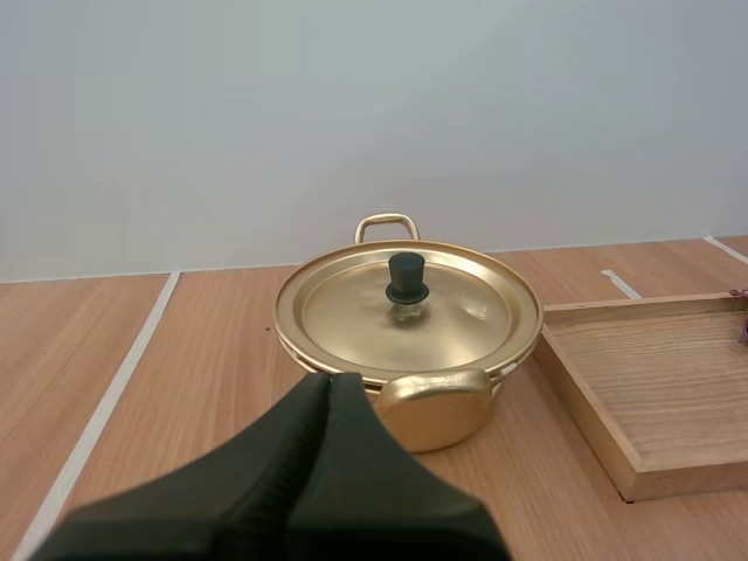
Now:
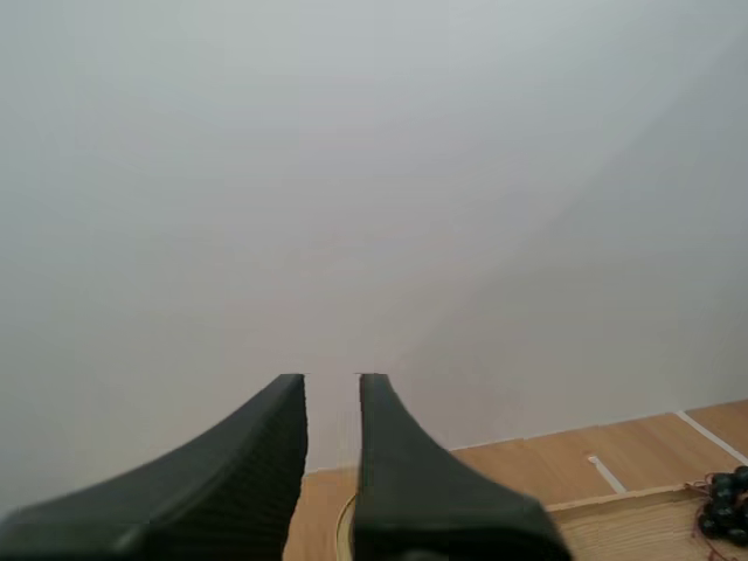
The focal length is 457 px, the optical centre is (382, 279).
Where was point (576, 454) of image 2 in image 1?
[586, 267]
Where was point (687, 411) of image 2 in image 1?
[718, 238]
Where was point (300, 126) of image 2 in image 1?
out of view
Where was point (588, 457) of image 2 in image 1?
[602, 271]
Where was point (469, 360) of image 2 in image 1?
[471, 134]
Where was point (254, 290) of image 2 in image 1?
out of view
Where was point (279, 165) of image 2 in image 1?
out of view
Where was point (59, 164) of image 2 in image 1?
out of view
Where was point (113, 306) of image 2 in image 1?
out of view
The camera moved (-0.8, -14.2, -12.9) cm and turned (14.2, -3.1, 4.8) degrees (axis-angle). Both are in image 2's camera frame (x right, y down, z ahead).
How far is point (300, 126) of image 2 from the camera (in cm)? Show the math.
In image 1: out of view, so can't triangulate
Depth by eye: about 48.9 cm
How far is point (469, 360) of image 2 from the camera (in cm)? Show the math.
In image 1: (471, 134)
Lens distortion: small
With the camera's turn undone = (471, 134) rotated by (-14.2, 3.1, -4.8) degrees = (485, 243)
Parallax in y = 243 - 360 = -117 px
Pixels from centre = 243 - 279 = -36 px
Depth = (focal length * move down - pixels from centre * move ahead) / parallax = (457 * (-14.2) - (-36) * (-12.9)) / (-117) = (-6489.4 - 464.4) / (-117) = -6953.8 / (-117) = 59.4 cm
